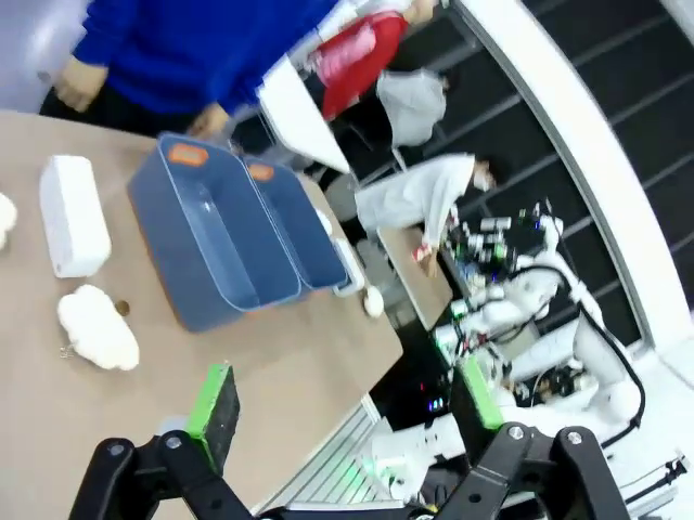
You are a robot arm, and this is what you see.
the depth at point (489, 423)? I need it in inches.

4.1 in

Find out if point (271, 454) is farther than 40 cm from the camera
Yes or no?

Yes

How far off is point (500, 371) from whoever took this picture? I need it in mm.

2784 mm

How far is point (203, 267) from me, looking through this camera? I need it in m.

0.452 m

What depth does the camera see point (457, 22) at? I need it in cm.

334.7 cm

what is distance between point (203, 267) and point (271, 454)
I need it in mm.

280 mm

